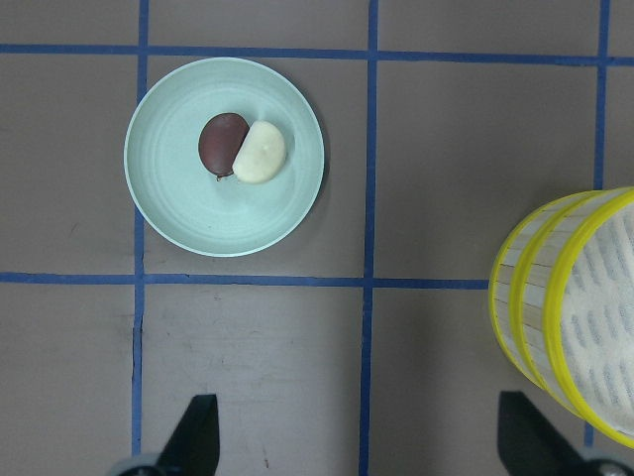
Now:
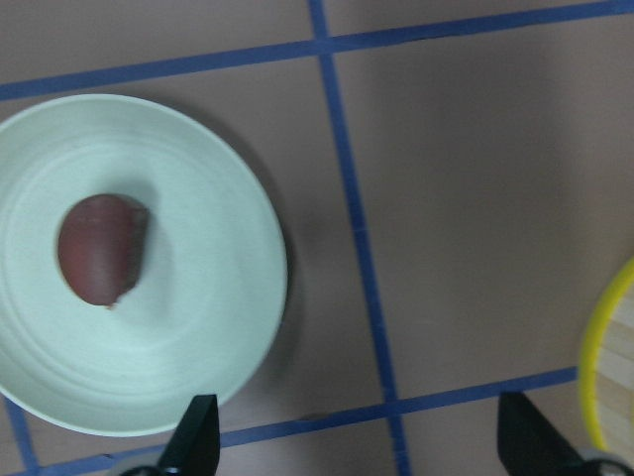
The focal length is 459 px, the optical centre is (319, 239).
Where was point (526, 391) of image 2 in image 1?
[456, 289]
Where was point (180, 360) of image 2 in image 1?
[246, 223]
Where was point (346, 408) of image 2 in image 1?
[339, 276]
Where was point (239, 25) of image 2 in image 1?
[322, 35]
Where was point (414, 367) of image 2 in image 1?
[387, 260]
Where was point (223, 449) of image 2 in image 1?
[258, 286]
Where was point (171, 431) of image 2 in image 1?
[230, 268]
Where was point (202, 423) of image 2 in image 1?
on the gripper
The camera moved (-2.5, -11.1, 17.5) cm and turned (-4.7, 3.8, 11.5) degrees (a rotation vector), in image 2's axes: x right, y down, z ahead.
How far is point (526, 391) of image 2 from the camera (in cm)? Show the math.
Match in image 1: (456, 289)
Lens distortion: small
Corrected for the turn = (456, 289) rotated by (4.7, -3.8, -11.5) degrees = (427, 226)
Shift in y = 226 - 391 = -165 px
Pixels from centre = 226 - 239 = -13 px
Depth = (focal length × move down - pixels from centre × move ahead) / shift = (459 × (-11.1) - (-13) × 17.5) / (-165) = (-5094.9 - (-227.5)) / (-165) = -4867.4 / (-165) = 29.5 cm
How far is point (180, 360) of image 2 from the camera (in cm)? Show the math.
Match in image 1: (246, 223)
Lens distortion: small
Corrected for the turn = (246, 223) rotated by (4.7, -3.8, -11.5) degrees = (209, 203)
Shift in y = 203 - 360 = -157 px
Pixels from centre = 203 - 239 = -36 px
Depth = (focal length × move down - pixels from centre × move ahead) / shift = (459 × (-11.1) - (-36) × 17.5) / (-157) = (-5094.9 - (-630)) / (-157) = -4464.9 / (-157) = 28.4 cm
